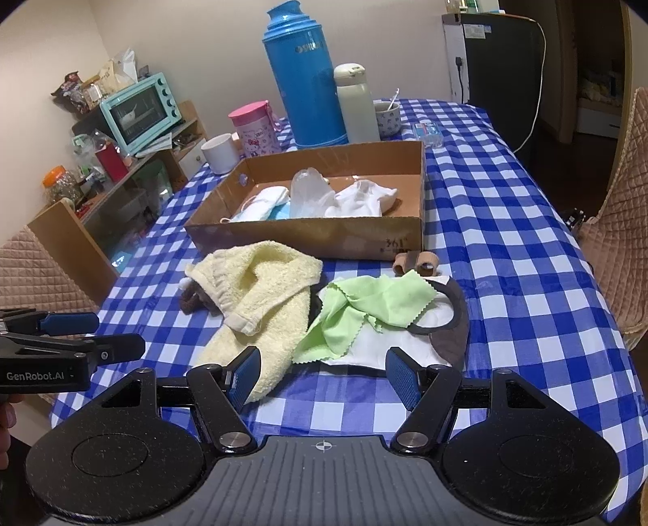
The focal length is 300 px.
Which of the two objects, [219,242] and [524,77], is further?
[524,77]

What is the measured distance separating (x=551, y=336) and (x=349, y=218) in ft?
0.82

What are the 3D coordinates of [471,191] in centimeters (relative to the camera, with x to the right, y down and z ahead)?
(22.9, -13.7, 41.5)

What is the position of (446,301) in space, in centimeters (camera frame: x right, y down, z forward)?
(12.6, 2.2, 29.1)

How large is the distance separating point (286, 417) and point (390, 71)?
4.271 feet

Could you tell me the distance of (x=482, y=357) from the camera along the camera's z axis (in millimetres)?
249

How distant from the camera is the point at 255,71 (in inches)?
43.20

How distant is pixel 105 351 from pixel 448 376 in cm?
18.1

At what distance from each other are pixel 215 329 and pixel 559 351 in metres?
0.39

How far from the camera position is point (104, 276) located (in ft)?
2.81

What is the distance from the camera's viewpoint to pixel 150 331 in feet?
1.24

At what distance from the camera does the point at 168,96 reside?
1127 millimetres

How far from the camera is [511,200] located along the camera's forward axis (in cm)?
38.2

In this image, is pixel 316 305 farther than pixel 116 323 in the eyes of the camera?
No

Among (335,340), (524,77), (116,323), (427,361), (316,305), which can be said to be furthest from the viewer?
(524,77)

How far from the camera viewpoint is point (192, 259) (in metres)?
0.47

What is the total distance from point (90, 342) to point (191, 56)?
1.49 metres

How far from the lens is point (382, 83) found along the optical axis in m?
1.08

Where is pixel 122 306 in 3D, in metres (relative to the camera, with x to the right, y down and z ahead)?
(-0.348, 0.045, 0.440)

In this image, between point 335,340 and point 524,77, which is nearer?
point 335,340

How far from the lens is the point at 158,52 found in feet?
3.28

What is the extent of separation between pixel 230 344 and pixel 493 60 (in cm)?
107.8

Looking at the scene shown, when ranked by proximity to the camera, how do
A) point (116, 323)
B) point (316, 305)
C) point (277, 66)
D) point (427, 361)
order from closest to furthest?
point (427, 361), point (316, 305), point (116, 323), point (277, 66)
